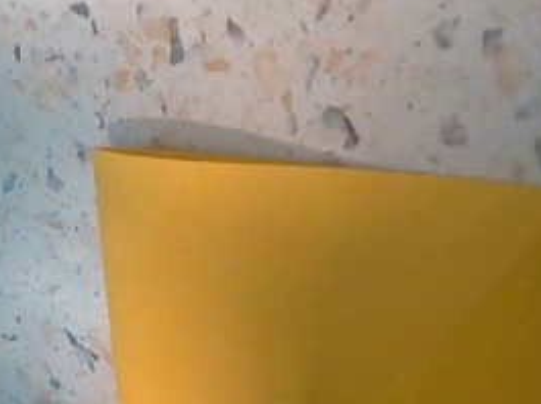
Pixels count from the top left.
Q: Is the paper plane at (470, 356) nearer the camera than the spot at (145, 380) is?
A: Yes
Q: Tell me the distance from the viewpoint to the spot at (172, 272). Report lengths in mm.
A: The depth is 91 mm.
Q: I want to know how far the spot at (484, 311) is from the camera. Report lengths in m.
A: Looks like 0.07 m.
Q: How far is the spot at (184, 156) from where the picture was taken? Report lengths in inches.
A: About 3 in.
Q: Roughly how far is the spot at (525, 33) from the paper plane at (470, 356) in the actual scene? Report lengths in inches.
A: Somewhere around 1 in.
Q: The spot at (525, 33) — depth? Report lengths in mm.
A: It's roughly 66 mm from the lens.
